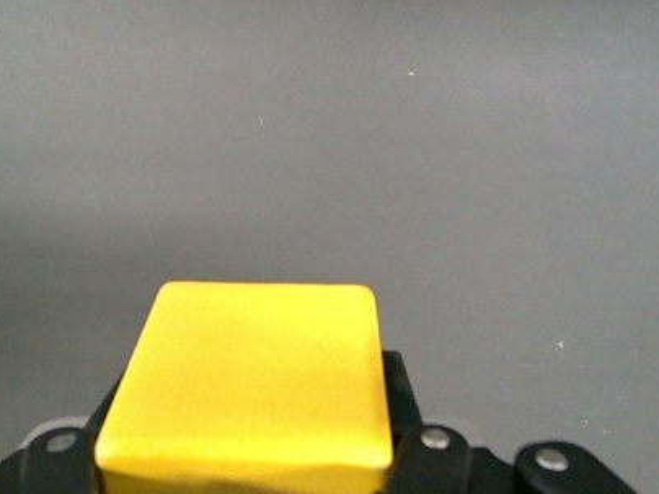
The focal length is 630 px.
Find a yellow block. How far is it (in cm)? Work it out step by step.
Location: (245, 445)
Edges: (106, 420), (387, 420)
Span in pixels = 387 - 106 = 281 px
Physical span ~ 5.0 cm
Distance from the camera = focal length * physical span / span in pixels = 630 * 5.0 / 281 = 11.2 cm
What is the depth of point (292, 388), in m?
0.118
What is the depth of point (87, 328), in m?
0.570
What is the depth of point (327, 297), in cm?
14.4
